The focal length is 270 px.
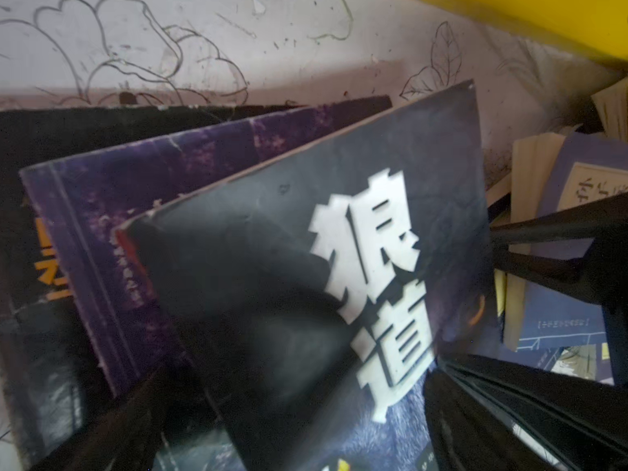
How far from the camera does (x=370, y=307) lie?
112 millimetres

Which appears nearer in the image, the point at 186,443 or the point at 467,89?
the point at 186,443

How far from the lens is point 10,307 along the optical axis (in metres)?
0.083

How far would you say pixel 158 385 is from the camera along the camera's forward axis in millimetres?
85

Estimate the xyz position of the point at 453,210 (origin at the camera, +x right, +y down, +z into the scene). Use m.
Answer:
(0.065, -0.011, 0.133)

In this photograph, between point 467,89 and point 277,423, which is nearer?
point 277,423

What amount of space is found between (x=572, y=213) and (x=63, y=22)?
0.238 meters

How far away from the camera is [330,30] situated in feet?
0.488

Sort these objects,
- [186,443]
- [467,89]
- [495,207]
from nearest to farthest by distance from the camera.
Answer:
[186,443] < [467,89] < [495,207]

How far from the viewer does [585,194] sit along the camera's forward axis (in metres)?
0.189

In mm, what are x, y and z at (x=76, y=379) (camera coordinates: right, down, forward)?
(-84, 48, 92)

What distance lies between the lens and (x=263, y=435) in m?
0.090

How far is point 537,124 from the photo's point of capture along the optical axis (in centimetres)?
24.4

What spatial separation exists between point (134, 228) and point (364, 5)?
17.1 cm

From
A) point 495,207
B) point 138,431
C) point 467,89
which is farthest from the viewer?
point 495,207

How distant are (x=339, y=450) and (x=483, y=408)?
60 millimetres

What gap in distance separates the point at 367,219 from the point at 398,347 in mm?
58

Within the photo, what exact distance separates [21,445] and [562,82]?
412 millimetres

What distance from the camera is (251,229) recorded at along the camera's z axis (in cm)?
8.1

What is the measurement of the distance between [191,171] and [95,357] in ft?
0.237

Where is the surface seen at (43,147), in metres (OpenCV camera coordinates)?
(-0.089, -0.027, 0.083)

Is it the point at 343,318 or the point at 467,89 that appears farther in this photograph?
the point at 467,89

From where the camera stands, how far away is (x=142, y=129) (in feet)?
0.308
